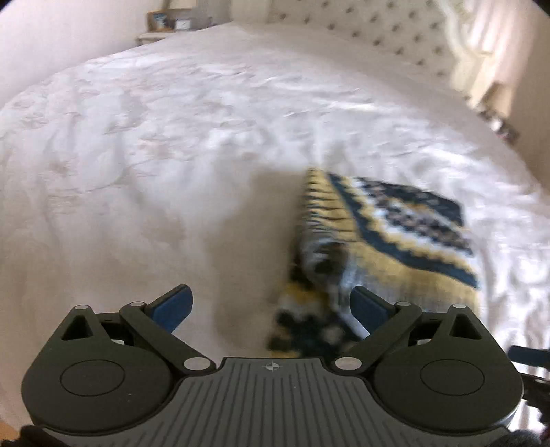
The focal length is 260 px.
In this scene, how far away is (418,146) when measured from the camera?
469 millimetres

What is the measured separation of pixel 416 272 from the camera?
203 mm

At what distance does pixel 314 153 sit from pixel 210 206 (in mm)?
180

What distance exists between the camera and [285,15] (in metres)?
1.203

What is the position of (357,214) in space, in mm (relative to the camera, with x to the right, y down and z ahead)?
(84, -14, 241)

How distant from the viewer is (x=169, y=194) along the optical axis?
250 millimetres

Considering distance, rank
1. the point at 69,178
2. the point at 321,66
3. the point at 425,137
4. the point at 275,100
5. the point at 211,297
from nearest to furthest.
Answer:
the point at 211,297 < the point at 69,178 < the point at 275,100 < the point at 425,137 < the point at 321,66

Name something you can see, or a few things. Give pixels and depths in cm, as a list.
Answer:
- tufted headboard (388, 37): 114.5 cm
- white bedspread (154, 154): 28.3 cm
- small knitted garment (384, 240): 22.2 cm

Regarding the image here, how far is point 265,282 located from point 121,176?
7.90 inches

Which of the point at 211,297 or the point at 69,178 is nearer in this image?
the point at 211,297

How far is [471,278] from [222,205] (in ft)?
0.913

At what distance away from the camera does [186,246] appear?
0.705 ft

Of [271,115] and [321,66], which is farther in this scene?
[321,66]

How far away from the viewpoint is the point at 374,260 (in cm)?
20.2

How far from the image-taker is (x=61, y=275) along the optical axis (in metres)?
0.161

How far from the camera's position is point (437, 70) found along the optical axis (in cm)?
118.6

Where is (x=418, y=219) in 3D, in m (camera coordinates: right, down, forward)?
(0.167, -0.011, 0.257)

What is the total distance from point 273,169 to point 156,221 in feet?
0.512
